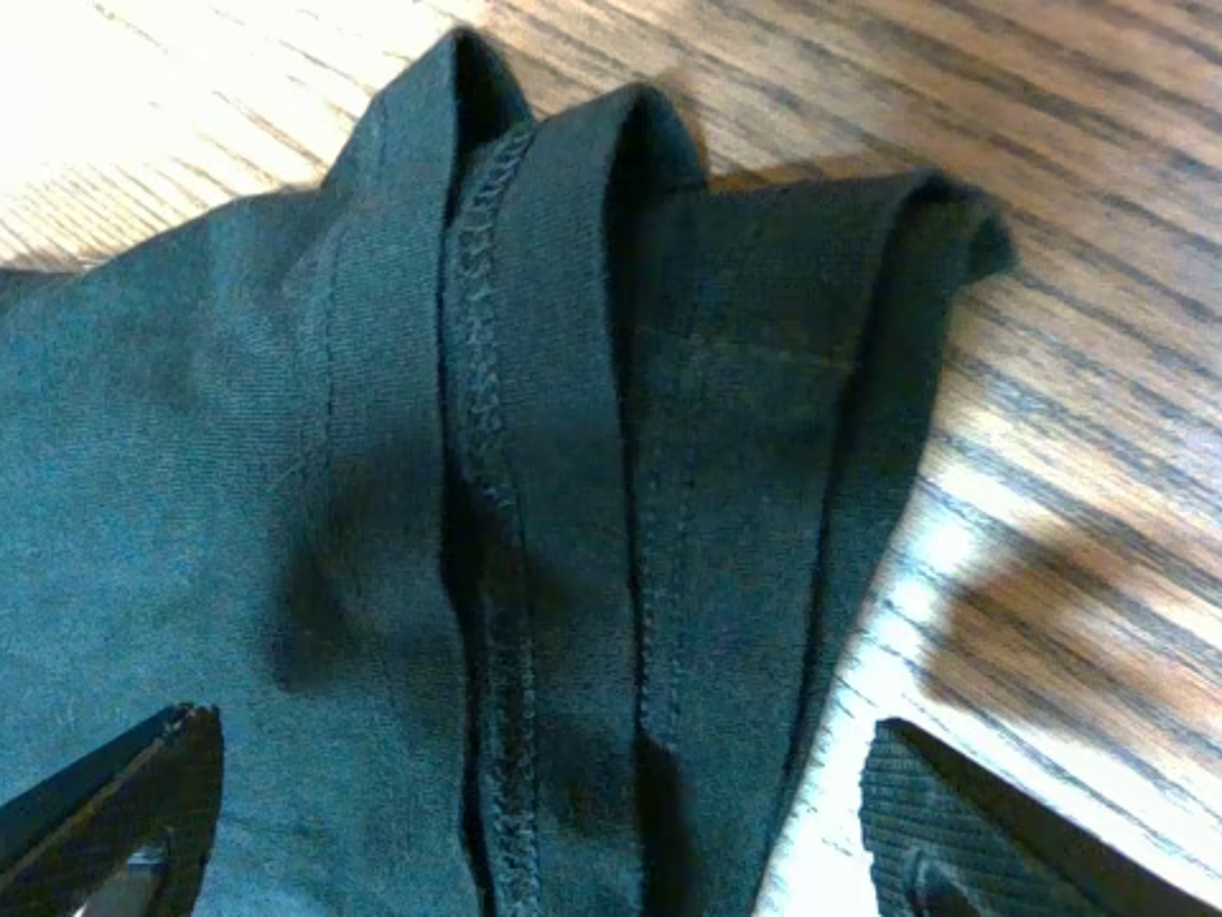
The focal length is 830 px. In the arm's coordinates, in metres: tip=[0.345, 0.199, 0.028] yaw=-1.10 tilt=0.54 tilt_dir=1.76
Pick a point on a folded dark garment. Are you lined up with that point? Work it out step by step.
Folded dark garment: at (360, 485)
Going straight down, the gripper lands at: (589, 692)
Error right in the picture ≈ -0.033 m
Error up in the picture ≈ 0.023 m
Picture right, in the arm's axes = (cos(yaw), sin(yaw)) = (cos(-1.10), sin(-1.10)) = (0.454, -0.891)
Picture up, in the arm's axes = (-sin(yaw), cos(yaw)) = (0.891, 0.454)
Move = error right × picture right + error up × picture up = -0.033 × (0.454, -0.891) + 0.023 × (0.891, 0.454) = (0.006, 0.040) m
Goal = tip + move = (0.345, 0.199) + (0.006, 0.040) = (0.351, 0.239) m
Length of the move = √(0.006² + 0.040²) = 0.040 m
Lined up (within 0.02 m)? 0.040 ≥ 0.02, so no
